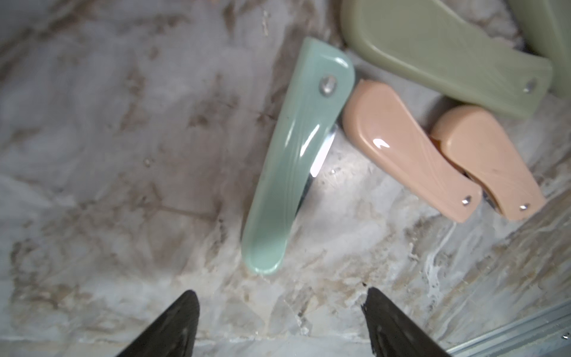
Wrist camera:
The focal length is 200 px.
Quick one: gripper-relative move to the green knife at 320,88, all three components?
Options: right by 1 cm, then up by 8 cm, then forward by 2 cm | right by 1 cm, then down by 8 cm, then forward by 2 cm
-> right by 1 cm, then up by 8 cm, then forward by 2 cm
